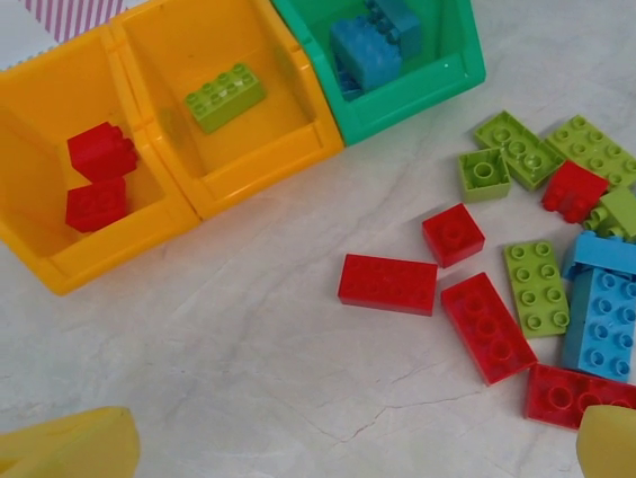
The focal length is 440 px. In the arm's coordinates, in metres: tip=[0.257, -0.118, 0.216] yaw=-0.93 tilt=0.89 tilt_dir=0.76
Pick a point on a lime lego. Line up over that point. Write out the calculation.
Lime lego: at (225, 96)
Going straight down, the gripper lands at: (401, 452)
Gap right in the image ≈ -0.135 m
Gap up in the image ≈ 0.280 m
Image right, in the arm's axes = (cos(yaw), sin(yaw)) = (cos(-0.93), sin(-0.93)) = (0.598, -0.802)
Image up, in the arm's axes = (-sin(yaw), cos(yaw)) = (0.802, 0.598)
Move = gap right * image right + gap up * image up = -0.135 * (0.598, -0.802) + 0.280 * (0.802, 0.598) = (0.144, 0.276) m
Target = tip + move = (0.257, -0.118) + (0.144, 0.276) = (0.401, 0.158) m
Distance to move = sqrt(0.144^2 + 0.276^2) = 0.311 m
Lined up before moving (within 0.02 m)? 0.311 >= 0.02, so no
